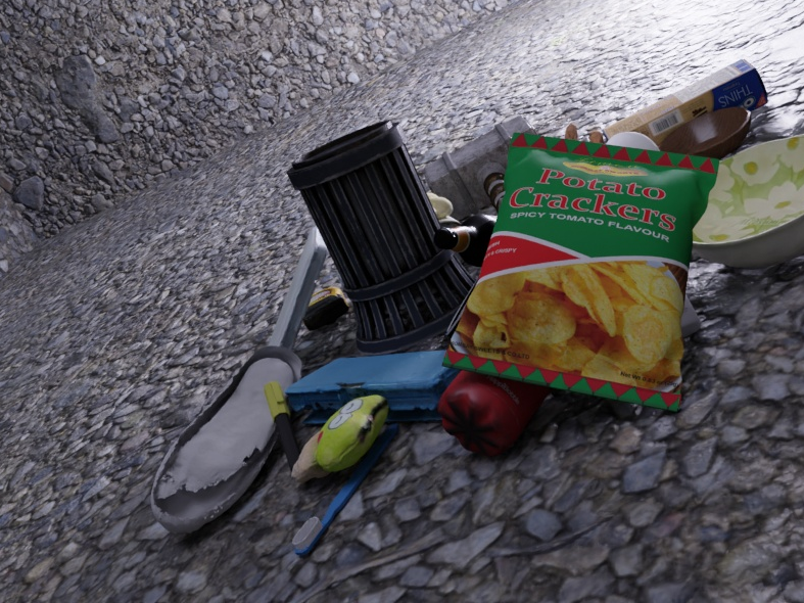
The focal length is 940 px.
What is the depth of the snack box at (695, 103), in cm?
122.1
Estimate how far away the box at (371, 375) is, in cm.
98.5
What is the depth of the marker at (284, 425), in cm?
98.5
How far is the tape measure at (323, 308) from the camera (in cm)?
127.4
